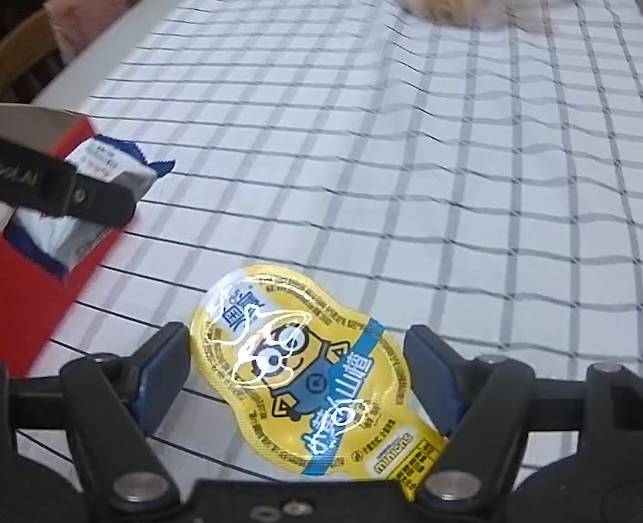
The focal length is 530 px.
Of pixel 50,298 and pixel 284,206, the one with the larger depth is pixel 284,206.
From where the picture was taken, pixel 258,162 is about 0.457 m away.
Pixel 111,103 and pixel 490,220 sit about 0.445 m from each other.
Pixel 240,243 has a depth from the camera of 0.399 m.
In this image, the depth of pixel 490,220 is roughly 0.376 m.
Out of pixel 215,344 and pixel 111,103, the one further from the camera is pixel 111,103.
